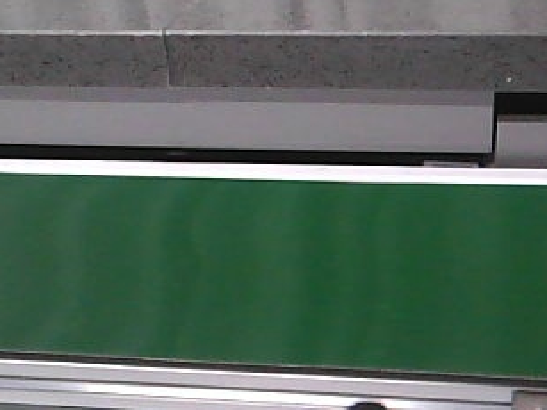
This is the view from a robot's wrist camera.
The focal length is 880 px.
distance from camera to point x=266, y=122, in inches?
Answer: Point x=266, y=122 sits about 24.4 inches away.
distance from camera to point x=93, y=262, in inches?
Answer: Point x=93, y=262 sits about 14.7 inches away.
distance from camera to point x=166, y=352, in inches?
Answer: Point x=166, y=352 sits about 12.3 inches away.
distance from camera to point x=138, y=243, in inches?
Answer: Point x=138, y=243 sits about 15.2 inches away.
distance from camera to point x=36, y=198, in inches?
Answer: Point x=36, y=198 sits about 17.0 inches away.
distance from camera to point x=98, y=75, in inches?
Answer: Point x=98, y=75 sits about 24.4 inches away.
